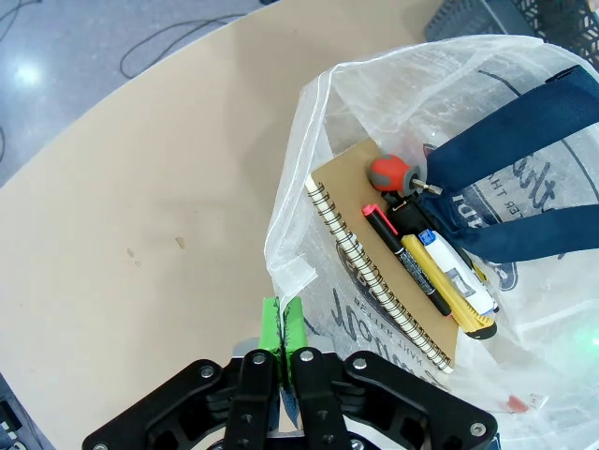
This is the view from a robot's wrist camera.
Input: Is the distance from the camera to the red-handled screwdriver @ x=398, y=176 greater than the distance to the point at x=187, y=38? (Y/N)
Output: N
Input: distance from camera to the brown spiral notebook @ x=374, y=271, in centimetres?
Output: 24.3 cm
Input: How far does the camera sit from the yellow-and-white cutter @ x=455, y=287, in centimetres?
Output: 26.7 cm
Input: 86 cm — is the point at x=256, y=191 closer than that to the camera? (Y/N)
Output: Y
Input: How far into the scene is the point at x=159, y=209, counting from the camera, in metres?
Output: 0.338 m
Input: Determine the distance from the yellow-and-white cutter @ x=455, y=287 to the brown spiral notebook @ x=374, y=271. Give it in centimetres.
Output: 8.4 cm
